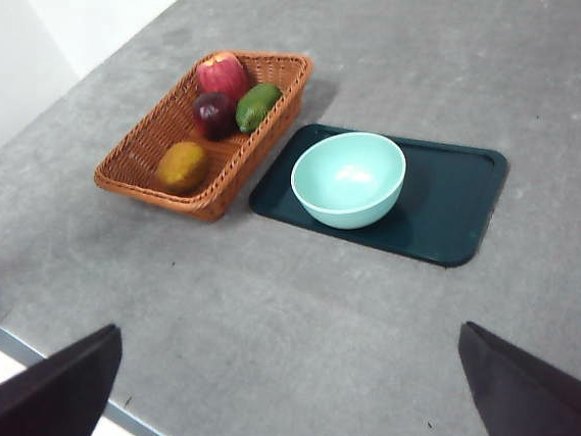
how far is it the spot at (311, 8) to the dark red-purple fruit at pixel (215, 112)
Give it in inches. around 14.7 inches
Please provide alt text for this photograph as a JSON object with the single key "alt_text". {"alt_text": "A wicker basket containing four fruit-like items stands beside a pale turquoise bowl on a dark tray, viewed from above between two dark gripper fingers."}
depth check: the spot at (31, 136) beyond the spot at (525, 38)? yes
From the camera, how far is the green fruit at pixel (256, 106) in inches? around 23.6 inches
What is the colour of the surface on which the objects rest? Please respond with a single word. Grey
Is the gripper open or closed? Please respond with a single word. Open
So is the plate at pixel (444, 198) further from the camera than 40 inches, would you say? no
